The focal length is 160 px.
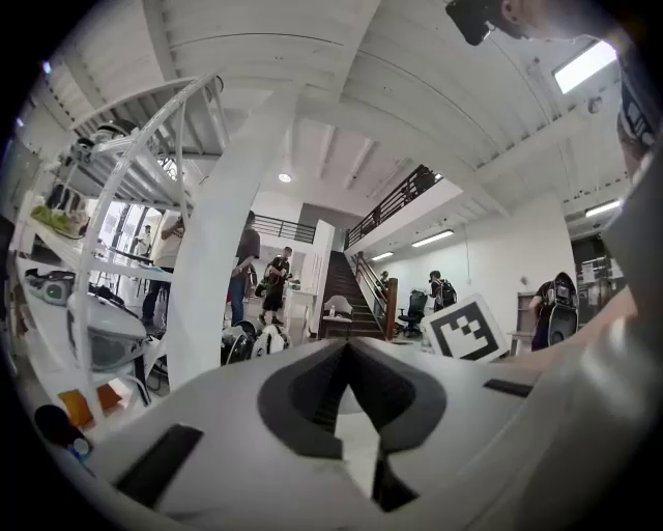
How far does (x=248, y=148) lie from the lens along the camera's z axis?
0.697 meters

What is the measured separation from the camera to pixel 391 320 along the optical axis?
2723 mm

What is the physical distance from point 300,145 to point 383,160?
9.354 feet

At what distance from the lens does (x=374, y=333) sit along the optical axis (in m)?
2.702

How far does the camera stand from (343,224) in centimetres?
680.7

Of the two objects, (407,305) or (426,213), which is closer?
(426,213)

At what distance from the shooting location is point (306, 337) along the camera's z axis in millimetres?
2232

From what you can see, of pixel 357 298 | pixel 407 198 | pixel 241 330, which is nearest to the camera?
pixel 241 330

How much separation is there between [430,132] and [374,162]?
4280 millimetres

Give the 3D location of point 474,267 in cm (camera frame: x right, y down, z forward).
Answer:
(252.0, 9.4, 233.1)

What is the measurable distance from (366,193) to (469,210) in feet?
16.708

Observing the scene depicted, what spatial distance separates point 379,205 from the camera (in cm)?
432.4

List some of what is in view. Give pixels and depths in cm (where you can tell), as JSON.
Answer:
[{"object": "staircase", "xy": [340, 275]}, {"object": "pillar", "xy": [212, 260], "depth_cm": 61.2}]

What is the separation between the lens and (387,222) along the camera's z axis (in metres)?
3.508

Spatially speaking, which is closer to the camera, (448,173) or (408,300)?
(448,173)

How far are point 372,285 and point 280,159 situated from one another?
5399mm

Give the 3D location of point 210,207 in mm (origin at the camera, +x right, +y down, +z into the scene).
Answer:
(-607, -259, 605)

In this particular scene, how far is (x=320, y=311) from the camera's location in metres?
2.337
